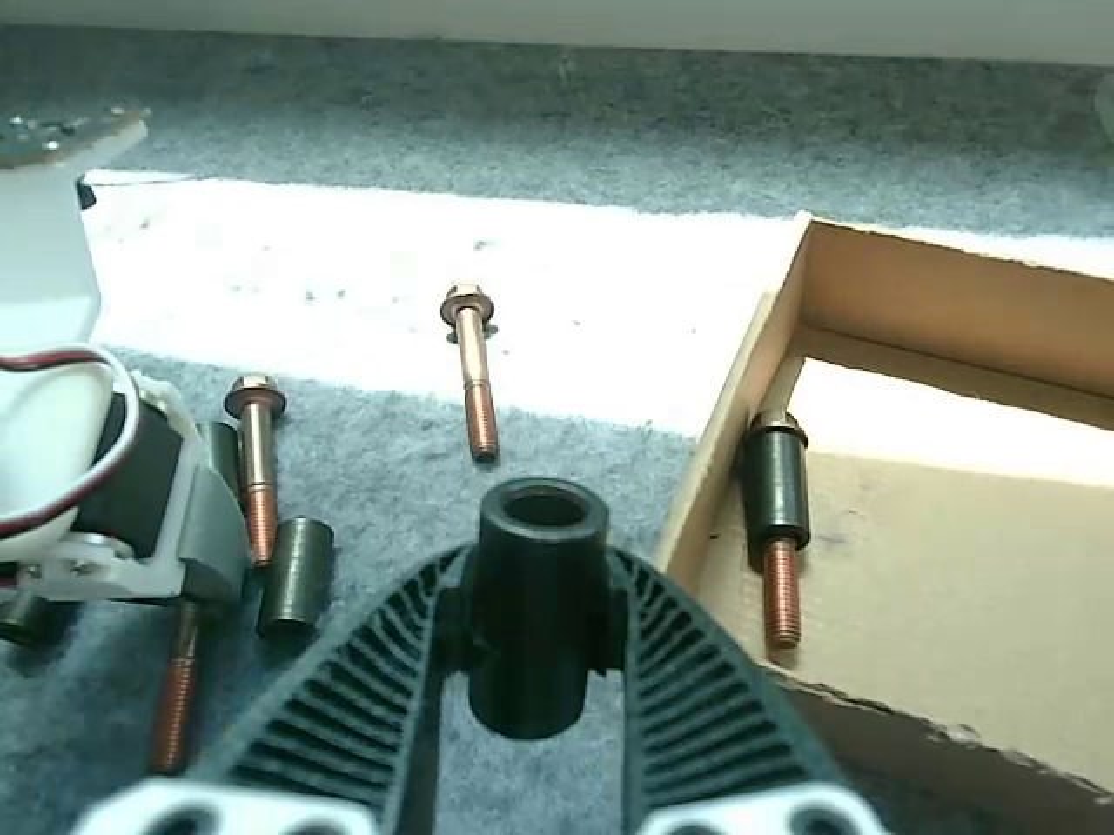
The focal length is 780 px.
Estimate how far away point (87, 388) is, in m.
0.169
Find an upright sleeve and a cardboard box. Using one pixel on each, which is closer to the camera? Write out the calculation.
Upright sleeve: at (545, 627), depth ≈ 10.7 cm
Cardboard box: at (940, 305), depth ≈ 26.5 cm
Compare the depths: 10.7 < 26.5
Answer: upright sleeve
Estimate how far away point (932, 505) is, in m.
0.244
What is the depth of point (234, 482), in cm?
25.6
